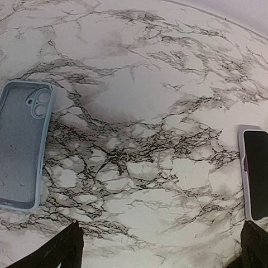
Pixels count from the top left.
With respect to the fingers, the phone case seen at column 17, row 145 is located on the left.
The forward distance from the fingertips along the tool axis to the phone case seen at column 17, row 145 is 0.092 m.
